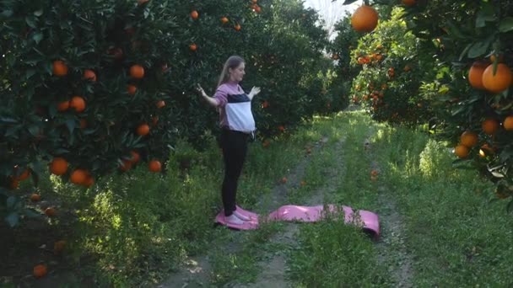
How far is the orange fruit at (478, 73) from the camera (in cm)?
193.8
